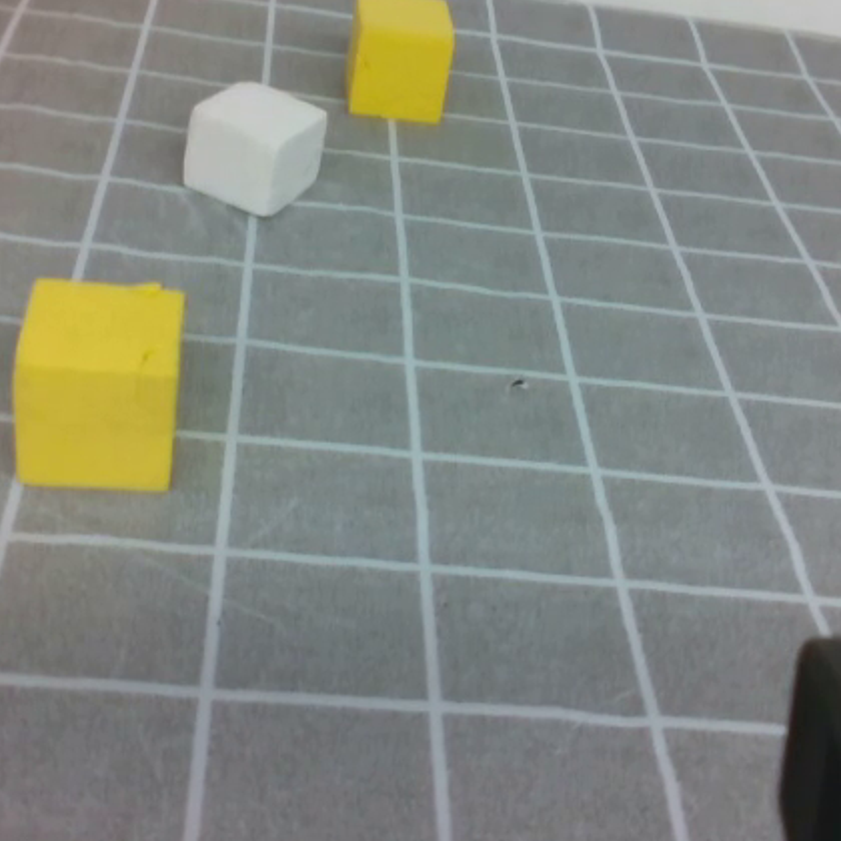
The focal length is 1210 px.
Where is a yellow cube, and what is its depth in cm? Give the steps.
Pixel: (95, 365)
Endpoints: (91, 488), (103, 284)
Size in the image = sqrt((103 - 91)**2 + (488 - 284)**2) = 204 px
Actual size ~ 4.9 cm
Depth = focal length * actual size / size in the image = 1210 * 4.9 / 204 = 29.1 cm
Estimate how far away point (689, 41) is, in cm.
57.3
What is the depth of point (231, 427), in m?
0.316
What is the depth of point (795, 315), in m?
0.405
